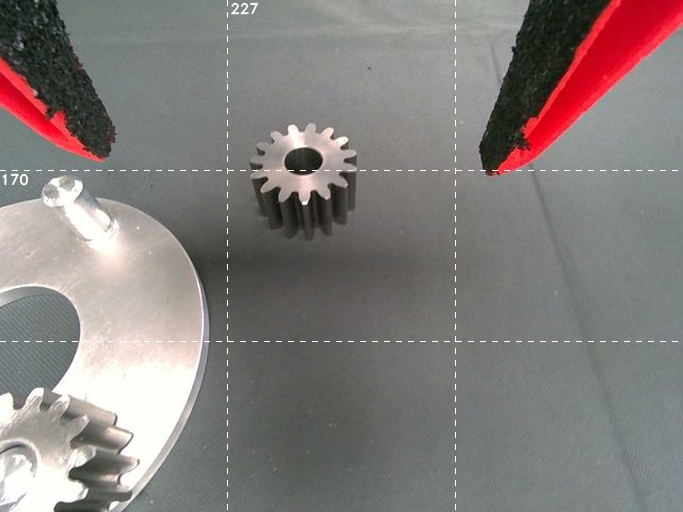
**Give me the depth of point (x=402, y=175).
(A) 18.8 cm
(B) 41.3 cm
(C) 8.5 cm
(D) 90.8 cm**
A

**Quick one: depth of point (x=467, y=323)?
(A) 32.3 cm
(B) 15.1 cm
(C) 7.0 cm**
B

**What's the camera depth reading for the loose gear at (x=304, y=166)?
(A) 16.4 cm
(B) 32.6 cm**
A

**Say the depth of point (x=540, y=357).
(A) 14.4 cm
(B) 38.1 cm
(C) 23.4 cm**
A

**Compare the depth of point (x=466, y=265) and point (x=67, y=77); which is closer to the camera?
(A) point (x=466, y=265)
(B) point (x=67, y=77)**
B

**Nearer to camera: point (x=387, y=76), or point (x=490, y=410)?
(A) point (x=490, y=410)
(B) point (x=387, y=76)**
A

